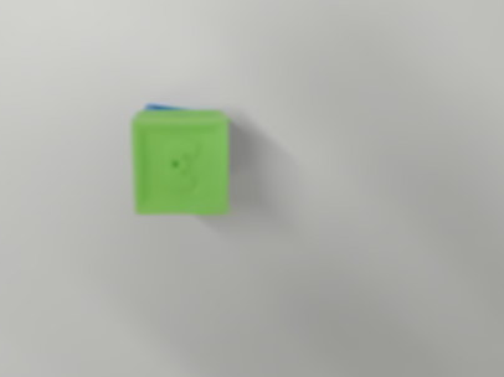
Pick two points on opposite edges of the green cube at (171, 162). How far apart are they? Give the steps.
Physical span ~ 5.4 cm
Opposite edges: (134, 162), (227, 162)
Apparent span = 227 - 134 = 93 px
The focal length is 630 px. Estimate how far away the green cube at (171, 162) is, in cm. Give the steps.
Distance = focal length * physical span / apparent span = 630 * 5.4 / 93 = 36.6 cm
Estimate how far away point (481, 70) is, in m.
0.445
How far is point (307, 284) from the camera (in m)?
0.489
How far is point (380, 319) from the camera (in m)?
0.497
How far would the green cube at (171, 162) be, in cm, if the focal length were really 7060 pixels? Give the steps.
Distance = focal length * physical span / apparent span = 7060 * 5.4 / 93 = 409.9 cm
